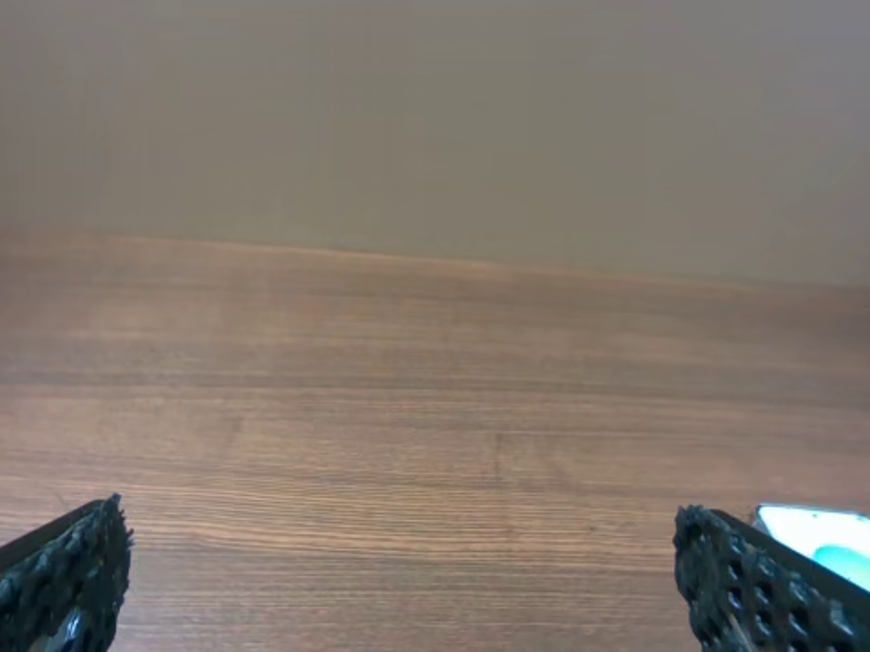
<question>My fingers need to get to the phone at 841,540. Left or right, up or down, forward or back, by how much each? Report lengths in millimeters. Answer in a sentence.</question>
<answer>It's 235 mm to the right, 173 mm down and 165 mm forward.</answer>
